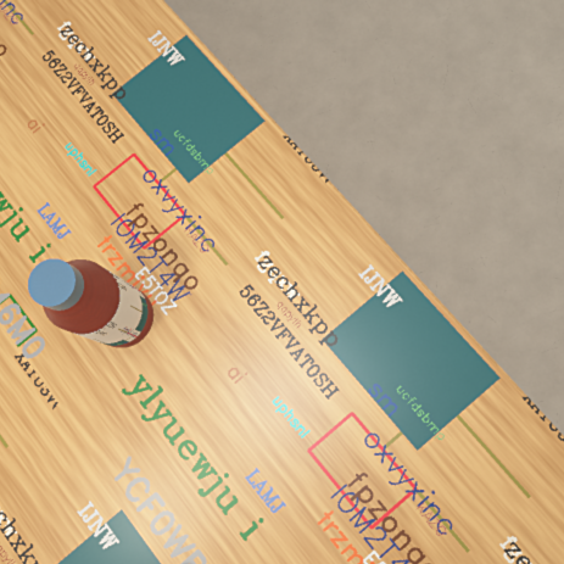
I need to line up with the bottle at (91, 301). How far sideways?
Best guess: 144 millimeters to the left.
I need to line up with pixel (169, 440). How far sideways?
Best guess: 112 millimeters to the left.
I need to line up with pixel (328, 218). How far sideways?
Best guess: 6 millimeters to the right.
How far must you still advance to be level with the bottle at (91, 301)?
Something like 310 millimeters.
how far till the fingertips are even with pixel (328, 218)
Close to 429 millimeters.
